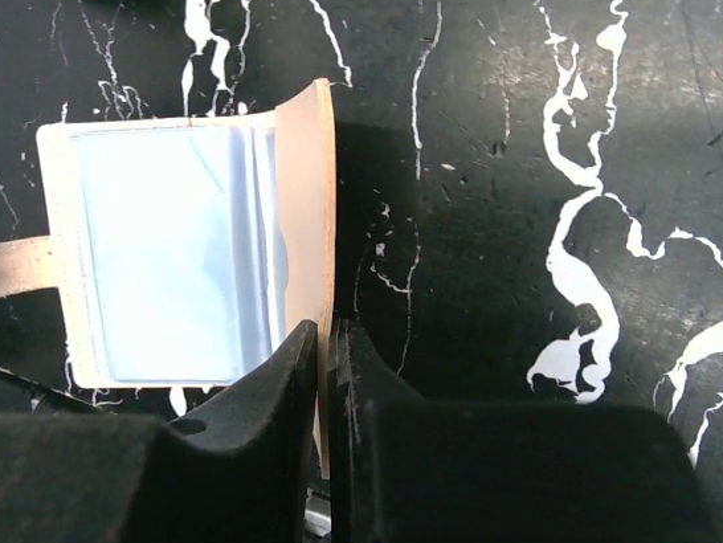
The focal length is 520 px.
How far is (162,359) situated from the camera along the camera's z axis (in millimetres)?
201

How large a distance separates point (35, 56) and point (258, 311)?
0.152 metres

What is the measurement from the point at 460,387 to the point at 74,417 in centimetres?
16.0

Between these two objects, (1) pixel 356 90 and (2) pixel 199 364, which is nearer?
(1) pixel 356 90

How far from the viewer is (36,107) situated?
0.742 feet

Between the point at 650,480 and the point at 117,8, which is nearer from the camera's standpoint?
the point at 650,480

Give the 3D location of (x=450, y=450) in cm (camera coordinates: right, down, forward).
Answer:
(0.6, 1.1, 3.3)

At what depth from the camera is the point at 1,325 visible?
0.857ft

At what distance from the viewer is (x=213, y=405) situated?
0.083m

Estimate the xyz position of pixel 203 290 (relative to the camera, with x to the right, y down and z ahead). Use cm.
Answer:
(-5.9, 0.7, 19.4)

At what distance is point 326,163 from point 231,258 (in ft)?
0.235

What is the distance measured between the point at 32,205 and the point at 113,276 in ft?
0.262

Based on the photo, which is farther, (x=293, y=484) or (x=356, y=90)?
(x=356, y=90)

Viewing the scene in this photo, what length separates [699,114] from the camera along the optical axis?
142mm

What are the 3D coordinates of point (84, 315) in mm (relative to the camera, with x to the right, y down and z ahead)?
(-108, 17, 199)

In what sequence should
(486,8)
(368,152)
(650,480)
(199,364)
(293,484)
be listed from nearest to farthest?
1. (650,480)
2. (293,484)
3. (486,8)
4. (368,152)
5. (199,364)

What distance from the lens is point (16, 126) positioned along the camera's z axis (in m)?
0.233

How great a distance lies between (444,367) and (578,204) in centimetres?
6.9

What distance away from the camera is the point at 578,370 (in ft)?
0.544

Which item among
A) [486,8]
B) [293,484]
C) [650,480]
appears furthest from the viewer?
[486,8]

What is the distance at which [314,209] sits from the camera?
0.148 meters

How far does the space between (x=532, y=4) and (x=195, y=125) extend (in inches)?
4.80

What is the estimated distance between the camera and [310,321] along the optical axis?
14.3 cm
